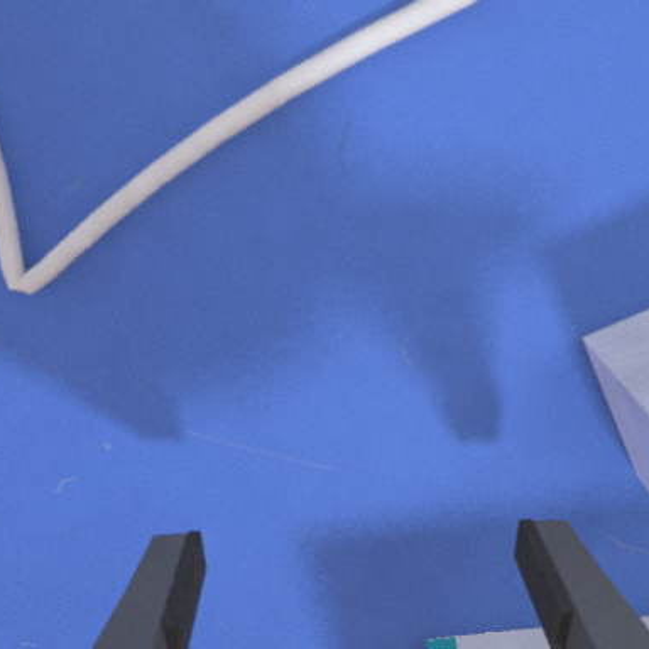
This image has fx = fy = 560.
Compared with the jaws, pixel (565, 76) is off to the right.
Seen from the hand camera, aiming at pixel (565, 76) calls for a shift up.
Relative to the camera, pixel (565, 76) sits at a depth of 93 mm.
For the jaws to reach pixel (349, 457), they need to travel 1 mm to the left, 2 mm up and 24 mm forward.
